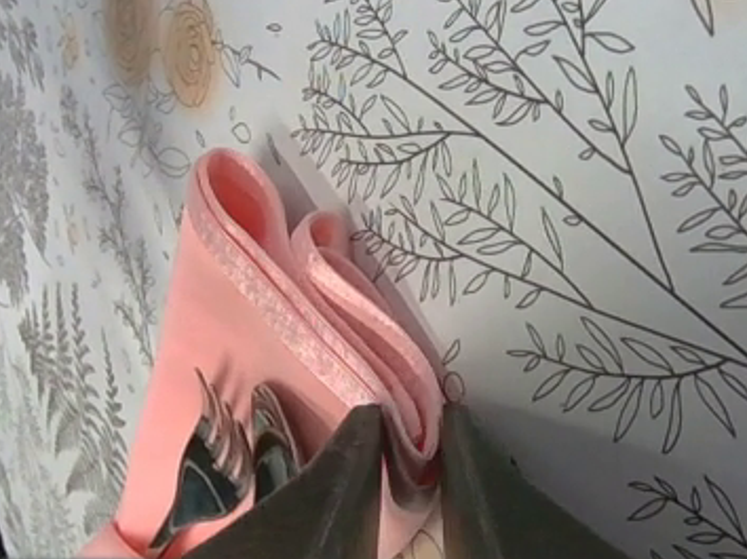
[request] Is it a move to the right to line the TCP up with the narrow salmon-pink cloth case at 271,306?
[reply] Nope.
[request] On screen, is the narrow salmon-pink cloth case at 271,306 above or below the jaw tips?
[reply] Above.
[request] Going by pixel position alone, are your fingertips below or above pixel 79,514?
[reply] Above.
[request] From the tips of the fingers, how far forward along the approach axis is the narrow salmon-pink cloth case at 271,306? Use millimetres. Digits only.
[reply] 29
